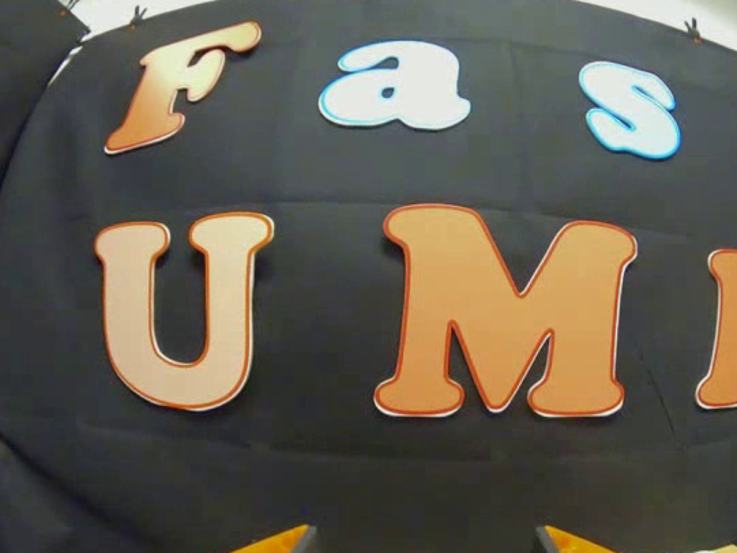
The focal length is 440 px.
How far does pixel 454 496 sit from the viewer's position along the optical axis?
577 millimetres

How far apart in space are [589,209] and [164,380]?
0.692 metres

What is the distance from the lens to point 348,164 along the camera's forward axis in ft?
2.024

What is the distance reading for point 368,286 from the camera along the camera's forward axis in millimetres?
601

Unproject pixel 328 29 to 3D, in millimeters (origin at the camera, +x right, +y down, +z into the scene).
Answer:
(-86, -513, 669)

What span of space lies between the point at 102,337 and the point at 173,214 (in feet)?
0.827

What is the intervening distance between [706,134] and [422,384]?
69.0 centimetres

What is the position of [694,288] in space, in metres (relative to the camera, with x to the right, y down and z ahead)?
(0.492, -0.004, 0.532)

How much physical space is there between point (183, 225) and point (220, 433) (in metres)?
0.368

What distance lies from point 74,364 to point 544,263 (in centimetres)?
77.1

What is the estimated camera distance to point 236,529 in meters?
0.591

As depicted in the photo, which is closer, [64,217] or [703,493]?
[703,493]

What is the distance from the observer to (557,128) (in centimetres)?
57.7

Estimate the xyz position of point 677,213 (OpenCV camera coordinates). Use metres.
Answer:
(0.463, -0.135, 0.543)

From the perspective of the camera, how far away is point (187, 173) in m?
0.648

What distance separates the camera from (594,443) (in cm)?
53.8

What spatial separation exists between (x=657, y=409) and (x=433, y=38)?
76.8 centimetres

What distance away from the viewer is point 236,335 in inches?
24.00

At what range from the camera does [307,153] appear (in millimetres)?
631
